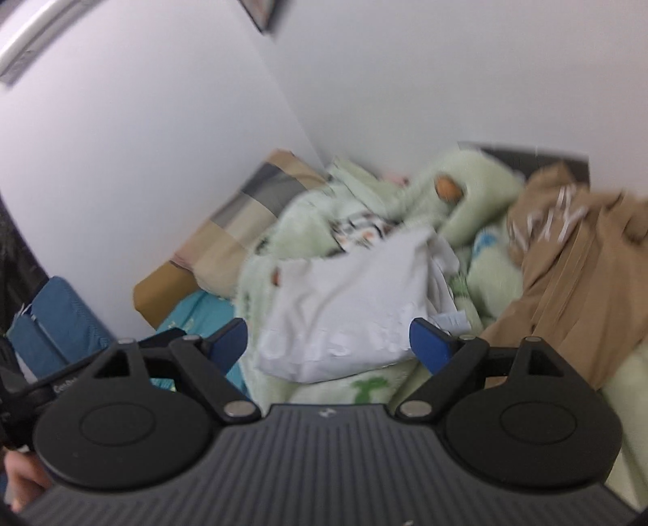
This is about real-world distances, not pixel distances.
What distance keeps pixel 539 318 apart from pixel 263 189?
1048mm

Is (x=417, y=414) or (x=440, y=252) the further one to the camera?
(x=440, y=252)

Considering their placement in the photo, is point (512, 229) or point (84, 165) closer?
point (512, 229)

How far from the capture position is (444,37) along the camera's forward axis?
342 mm

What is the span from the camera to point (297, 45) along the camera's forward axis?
0.75 metres

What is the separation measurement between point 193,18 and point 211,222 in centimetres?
94.9

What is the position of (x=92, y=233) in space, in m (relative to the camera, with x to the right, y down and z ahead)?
(-1.107, -0.072, 1.090)

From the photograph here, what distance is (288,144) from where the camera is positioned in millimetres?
1262

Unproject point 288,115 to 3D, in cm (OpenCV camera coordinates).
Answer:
(-17.7, -58.3, 122.3)

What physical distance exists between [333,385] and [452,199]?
0.31 meters

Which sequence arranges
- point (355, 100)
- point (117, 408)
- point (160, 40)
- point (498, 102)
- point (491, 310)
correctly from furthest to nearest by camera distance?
point (160, 40) → point (355, 100) → point (498, 102) → point (491, 310) → point (117, 408)

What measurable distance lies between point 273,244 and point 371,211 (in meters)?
0.21

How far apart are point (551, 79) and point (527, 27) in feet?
0.23

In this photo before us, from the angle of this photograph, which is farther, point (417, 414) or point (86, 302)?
point (86, 302)

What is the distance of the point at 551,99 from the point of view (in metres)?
0.26

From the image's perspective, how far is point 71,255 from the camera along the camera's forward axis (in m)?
1.08

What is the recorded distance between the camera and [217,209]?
1244 mm

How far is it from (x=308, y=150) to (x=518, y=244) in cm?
113.0

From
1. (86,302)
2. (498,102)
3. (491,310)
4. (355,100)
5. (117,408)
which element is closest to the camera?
(117,408)

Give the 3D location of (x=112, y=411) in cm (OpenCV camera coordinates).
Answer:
(-4.6, 3.4, 4.4)

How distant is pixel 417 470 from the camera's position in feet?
0.13

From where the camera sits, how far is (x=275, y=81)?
1145 millimetres

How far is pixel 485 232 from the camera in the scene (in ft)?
1.21
